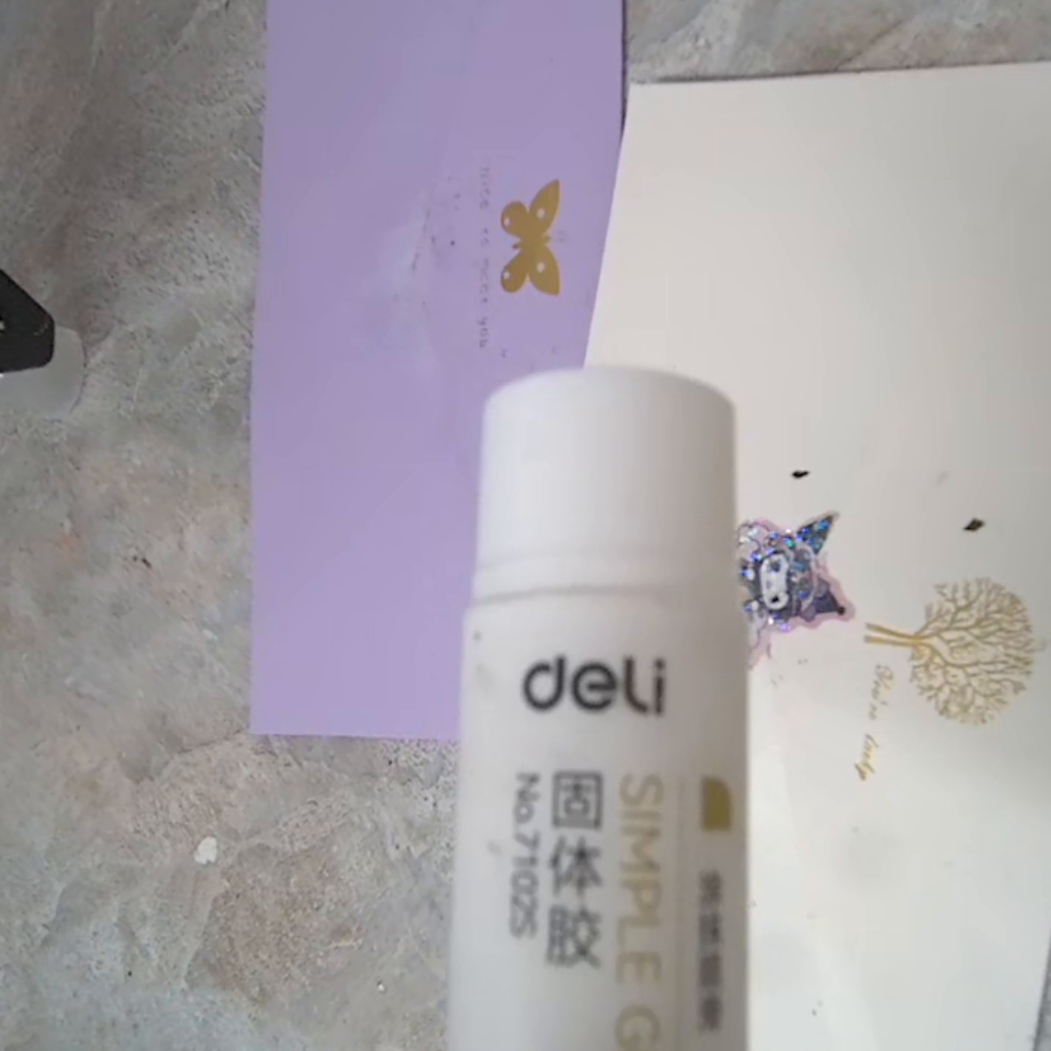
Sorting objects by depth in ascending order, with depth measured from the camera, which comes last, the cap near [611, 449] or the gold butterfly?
the gold butterfly
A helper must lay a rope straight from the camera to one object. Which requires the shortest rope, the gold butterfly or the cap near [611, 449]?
the cap
